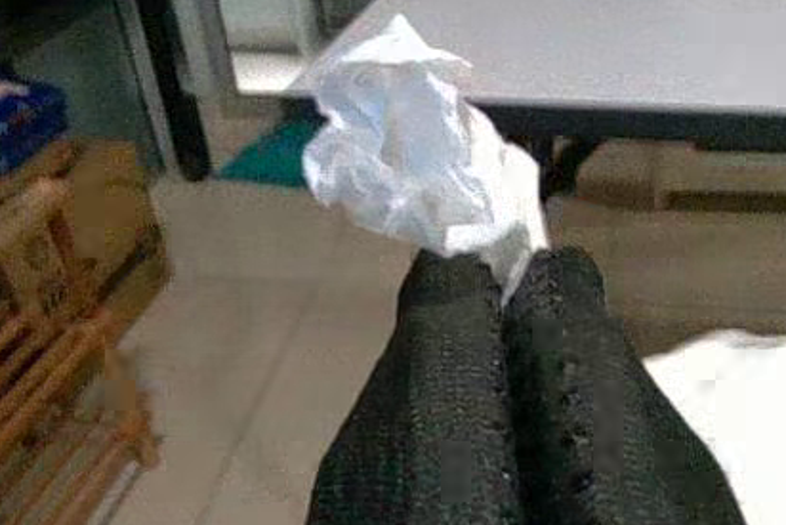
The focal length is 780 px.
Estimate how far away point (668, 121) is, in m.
0.383
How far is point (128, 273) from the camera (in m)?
1.302
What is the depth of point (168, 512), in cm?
100.4
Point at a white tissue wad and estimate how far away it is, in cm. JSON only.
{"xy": [416, 165], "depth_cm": 9.0}
